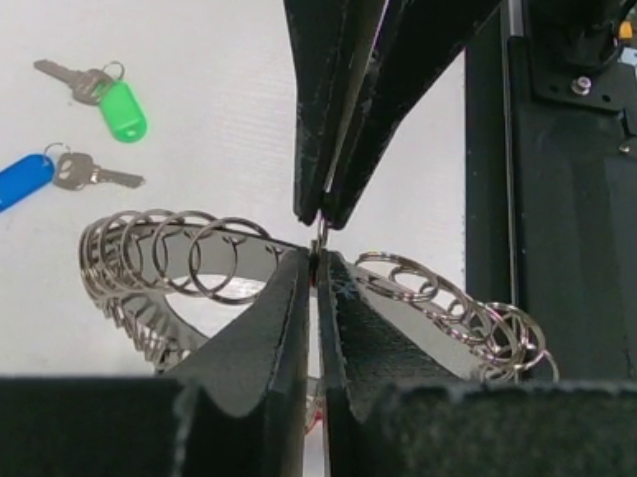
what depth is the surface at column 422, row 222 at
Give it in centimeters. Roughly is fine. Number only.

41

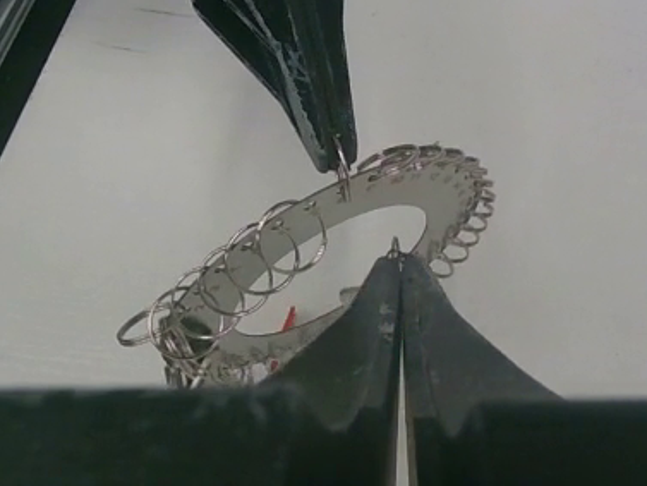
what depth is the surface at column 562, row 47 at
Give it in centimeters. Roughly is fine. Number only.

51

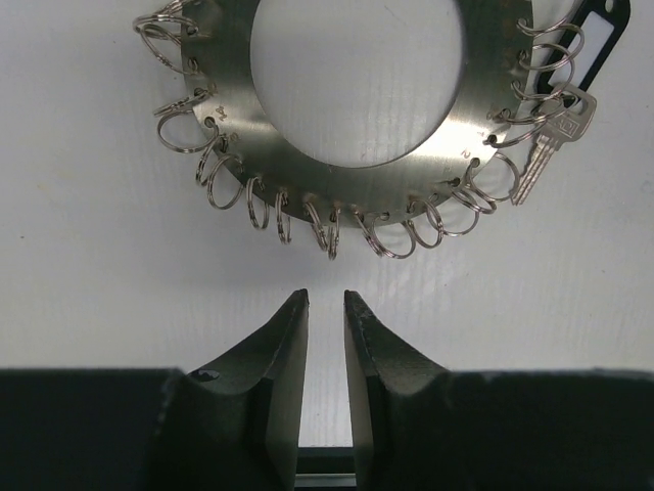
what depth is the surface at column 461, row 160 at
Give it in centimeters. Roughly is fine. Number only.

17

